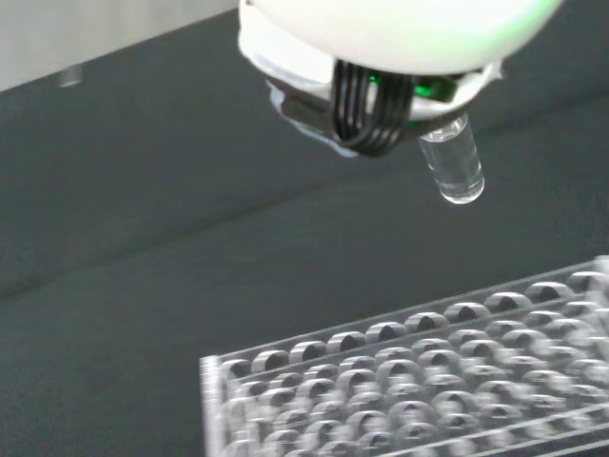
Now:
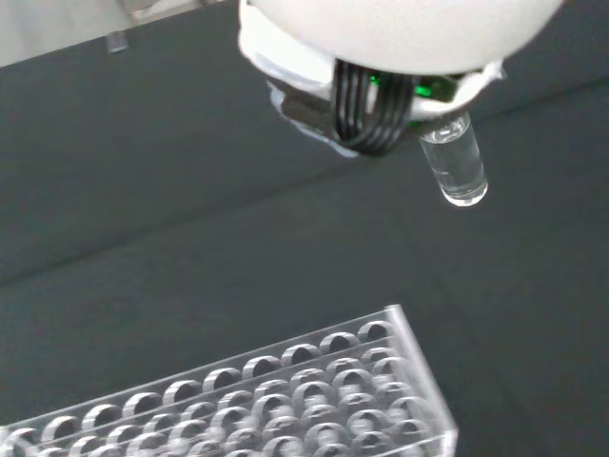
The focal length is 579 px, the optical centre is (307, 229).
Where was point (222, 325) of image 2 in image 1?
[403, 280]
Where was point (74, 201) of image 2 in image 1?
[248, 161]
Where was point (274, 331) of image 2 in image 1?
[459, 289]
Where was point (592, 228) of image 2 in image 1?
out of view
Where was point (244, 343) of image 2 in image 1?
[428, 299]
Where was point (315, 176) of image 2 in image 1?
[490, 135]
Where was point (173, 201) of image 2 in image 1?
[343, 161]
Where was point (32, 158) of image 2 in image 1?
[205, 122]
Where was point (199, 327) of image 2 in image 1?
[380, 282]
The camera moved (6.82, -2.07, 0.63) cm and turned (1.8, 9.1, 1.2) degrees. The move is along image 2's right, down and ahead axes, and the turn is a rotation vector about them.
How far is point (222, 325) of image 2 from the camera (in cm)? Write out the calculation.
Same point in image 1: (403, 280)
Lens distortion: small
Corrected for the turn = (403, 280) rotated by (-1.8, -9.1, -1.2) degrees = (312, 297)
Parallax in x = 312 - 222 = 90 px
Pixels from centre = 312 - 307 = 5 px
Depth = (focal length * move right - pixels from centre * move ahead) / parallax = (579 * 6.82 - 5 * 0.63) / 90 = (3948.78 - 3.15) / 90 = 3945.63 / 90 = 43.8 cm
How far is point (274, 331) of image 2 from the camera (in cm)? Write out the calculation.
Same point in image 1: (459, 289)
Lens distortion: small
Corrected for the turn = (459, 289) rotated by (-1.8, -9.1, -1.2) degrees = (366, 303)
Parallax in x = 366 - 274 = 92 px
Pixels from centre = 366 - 307 = 59 px
Depth = (focal length * move right - pixels from centre * move ahead) / parallax = (579 * 6.82 - 59 * 0.63) / 92 = (3948.78 - 37.17) / 92 = 3911.61 / 92 = 42.5 cm
